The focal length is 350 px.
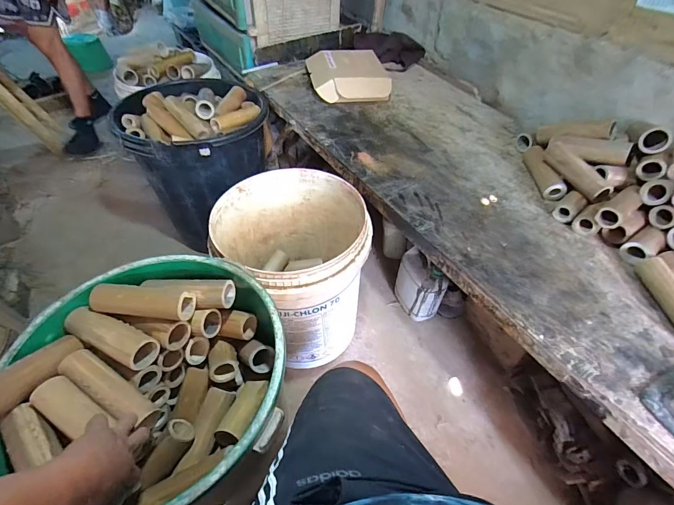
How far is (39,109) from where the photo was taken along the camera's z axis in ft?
6.547

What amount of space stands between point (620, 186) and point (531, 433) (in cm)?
71.6

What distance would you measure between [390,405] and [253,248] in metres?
0.683

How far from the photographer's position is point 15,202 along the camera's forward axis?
168.3 cm

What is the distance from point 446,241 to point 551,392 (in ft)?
1.846

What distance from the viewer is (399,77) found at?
53.78 inches

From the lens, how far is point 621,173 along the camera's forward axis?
0.798m

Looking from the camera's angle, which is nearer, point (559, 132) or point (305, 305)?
point (305, 305)

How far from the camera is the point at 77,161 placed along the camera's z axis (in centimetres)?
179.9

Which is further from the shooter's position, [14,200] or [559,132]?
[14,200]

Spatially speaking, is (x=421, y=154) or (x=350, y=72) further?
(x=350, y=72)

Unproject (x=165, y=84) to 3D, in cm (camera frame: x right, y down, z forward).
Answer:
(-62.7, -61.7, 129.3)

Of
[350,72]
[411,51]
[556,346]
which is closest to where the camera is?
[556,346]

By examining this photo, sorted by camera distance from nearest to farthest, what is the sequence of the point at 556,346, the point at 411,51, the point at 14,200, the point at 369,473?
the point at 369,473 < the point at 556,346 < the point at 411,51 < the point at 14,200

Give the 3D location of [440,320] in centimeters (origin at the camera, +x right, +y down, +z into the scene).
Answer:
(36.8, 24.0, 121.8)

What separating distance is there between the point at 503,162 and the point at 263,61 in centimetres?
98.8

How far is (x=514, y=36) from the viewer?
1.074m

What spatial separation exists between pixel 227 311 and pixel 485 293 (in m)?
0.531

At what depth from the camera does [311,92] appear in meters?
1.239

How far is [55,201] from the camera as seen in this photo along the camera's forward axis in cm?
169.9

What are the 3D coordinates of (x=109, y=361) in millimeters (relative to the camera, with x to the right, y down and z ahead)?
(-415, 200, 646)

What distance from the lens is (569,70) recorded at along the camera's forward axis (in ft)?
3.301

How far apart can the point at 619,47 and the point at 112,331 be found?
1368mm
